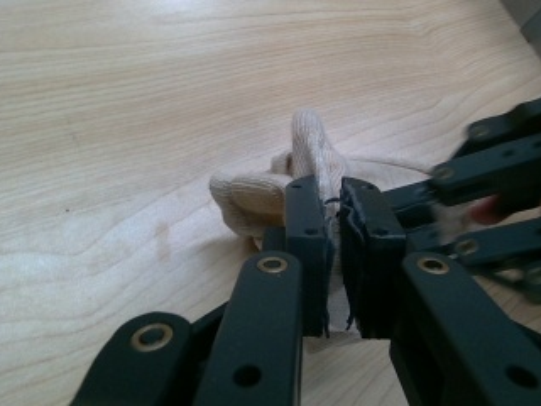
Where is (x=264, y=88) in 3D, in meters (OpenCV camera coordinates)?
(-0.003, -0.062, 0.200)

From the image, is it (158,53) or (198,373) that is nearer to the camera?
(198,373)

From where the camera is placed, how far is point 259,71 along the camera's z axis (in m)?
0.203

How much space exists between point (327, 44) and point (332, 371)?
182 millimetres

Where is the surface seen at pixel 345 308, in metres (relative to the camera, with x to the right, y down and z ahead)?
(0.020, 0.028, 0.095)

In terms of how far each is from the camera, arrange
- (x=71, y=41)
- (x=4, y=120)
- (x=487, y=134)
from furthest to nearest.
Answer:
1. (x=71, y=41)
2. (x=4, y=120)
3. (x=487, y=134)

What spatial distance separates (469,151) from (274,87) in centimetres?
10.6

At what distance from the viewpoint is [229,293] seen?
0.521 feet

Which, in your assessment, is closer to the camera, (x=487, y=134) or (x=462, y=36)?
(x=487, y=134)

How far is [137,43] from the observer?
19.2cm

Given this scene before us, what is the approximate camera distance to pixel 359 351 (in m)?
0.162

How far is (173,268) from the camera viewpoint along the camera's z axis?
0.158m

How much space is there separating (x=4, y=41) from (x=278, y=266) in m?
0.183

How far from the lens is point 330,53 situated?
220 mm

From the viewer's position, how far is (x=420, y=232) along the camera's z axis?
12.2cm

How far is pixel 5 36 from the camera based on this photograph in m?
0.177

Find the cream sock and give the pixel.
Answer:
[261,198]

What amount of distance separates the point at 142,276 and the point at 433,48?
9.14 inches
